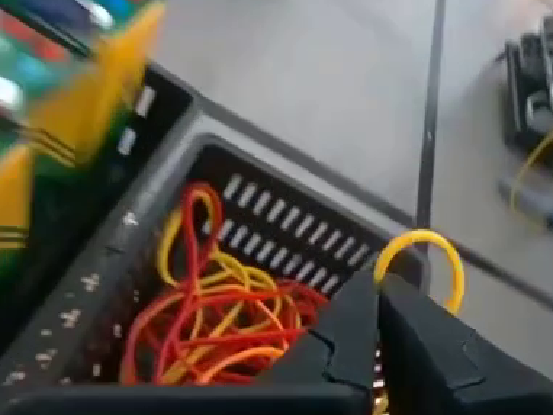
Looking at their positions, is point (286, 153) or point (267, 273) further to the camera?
point (286, 153)

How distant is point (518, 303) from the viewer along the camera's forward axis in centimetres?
175.6

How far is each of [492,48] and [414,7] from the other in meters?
0.665

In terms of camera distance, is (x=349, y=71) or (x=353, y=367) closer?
(x=353, y=367)

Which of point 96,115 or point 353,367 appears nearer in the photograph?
point 353,367

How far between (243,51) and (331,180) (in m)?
0.614

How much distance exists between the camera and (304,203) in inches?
7.55

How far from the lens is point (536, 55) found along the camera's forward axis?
250.5 centimetres

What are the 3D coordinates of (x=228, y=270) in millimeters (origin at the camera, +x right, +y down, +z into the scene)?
(-20, 27, 203)

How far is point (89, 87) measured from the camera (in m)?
0.133

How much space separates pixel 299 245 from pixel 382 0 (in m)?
2.675

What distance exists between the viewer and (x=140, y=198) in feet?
0.520

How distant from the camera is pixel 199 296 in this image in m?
0.179

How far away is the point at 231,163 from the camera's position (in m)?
0.187

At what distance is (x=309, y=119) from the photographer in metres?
1.791

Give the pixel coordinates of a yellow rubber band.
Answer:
[423, 248]

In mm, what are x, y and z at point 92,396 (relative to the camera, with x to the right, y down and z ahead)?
(-13, 14, 35)

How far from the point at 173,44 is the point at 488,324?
4.924ft
